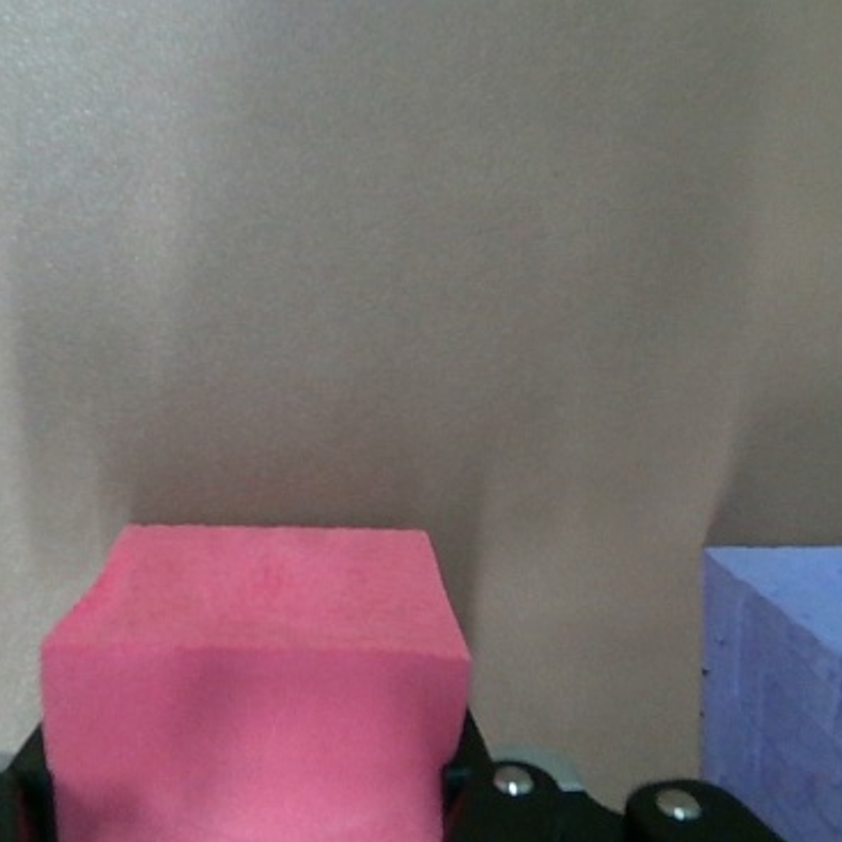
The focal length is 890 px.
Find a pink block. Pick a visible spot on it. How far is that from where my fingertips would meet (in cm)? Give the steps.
Where the fingertips would meet: pixel (266, 694), depth ≈ 16.4 cm
Pink block: pixel (255, 687), depth ≈ 11.8 cm
Forward = object depth - fingertip depth = 11.8 - 16.4 = -4.6 cm
Right of the fingertips ≈ 0.2 cm
Down from the fingertips ≈ -1.8 cm
Total distance = sqrt(forward^2 + right^2 + down^2) = sqrt((-4.6)^2 + 0.2^2 + (-1.8)^2) = 4.9 cm
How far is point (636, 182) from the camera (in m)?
0.178
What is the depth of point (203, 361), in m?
0.175
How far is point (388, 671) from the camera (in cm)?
11.9
